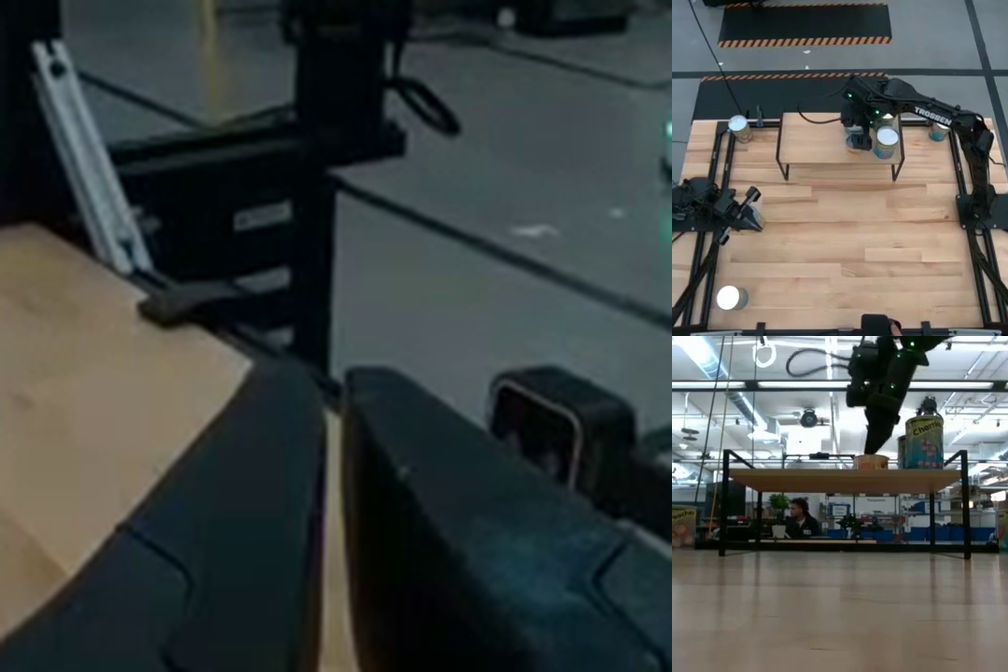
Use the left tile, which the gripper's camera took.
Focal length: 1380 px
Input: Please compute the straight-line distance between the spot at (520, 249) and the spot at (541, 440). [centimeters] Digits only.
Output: 279.3
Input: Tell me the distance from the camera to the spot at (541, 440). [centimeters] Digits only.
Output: 48.4
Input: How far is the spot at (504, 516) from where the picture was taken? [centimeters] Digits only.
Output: 8.0
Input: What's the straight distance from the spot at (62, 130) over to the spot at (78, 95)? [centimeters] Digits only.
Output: 2.5
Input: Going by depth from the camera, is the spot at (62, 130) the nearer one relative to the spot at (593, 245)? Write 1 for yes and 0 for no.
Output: 1
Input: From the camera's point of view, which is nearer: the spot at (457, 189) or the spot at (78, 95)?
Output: spot at (78, 95)
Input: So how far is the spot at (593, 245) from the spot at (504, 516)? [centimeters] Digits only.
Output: 323.7
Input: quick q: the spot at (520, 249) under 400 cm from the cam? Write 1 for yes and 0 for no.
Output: 1
